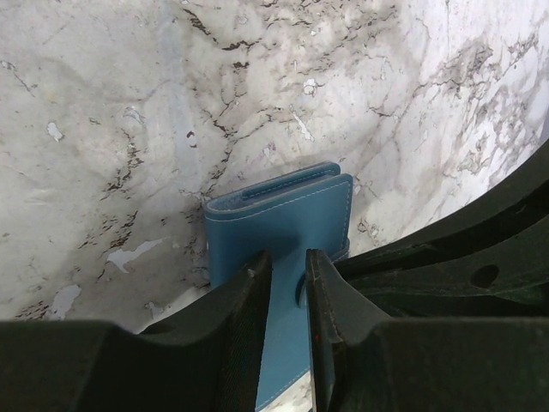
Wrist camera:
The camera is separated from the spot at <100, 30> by 10 cm.
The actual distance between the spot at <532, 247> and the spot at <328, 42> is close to 11 cm.
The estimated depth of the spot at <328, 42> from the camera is 16 cm.
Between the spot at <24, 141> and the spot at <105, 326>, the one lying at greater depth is the spot at <24, 141>.
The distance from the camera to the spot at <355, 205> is 22 cm.
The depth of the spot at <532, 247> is 10 cm.
